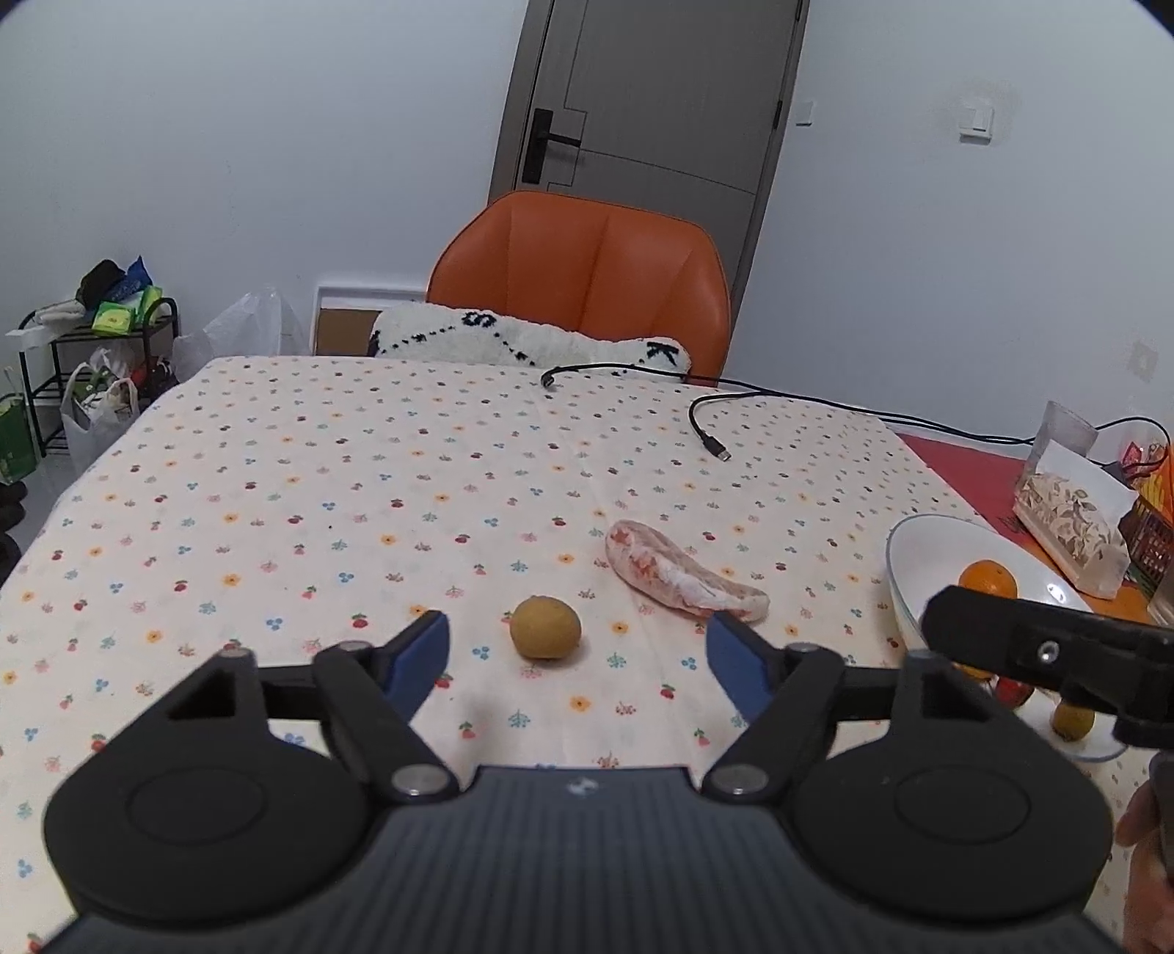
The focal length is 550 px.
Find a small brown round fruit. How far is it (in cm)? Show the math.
Pixel: (544, 627)
Edges: (509, 628), (580, 628)
Apparent size = 580 - 509 = 71 px
Real size ≈ 2.8 cm
Distance from the camera = focal length * real size / apparent size = 550 * 2.8 / 71 = 21.7 cm
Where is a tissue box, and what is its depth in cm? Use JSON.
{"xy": [1037, 501], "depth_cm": 42.1}
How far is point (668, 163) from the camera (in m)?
1.458
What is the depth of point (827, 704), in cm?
7.8
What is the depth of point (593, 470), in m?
0.352
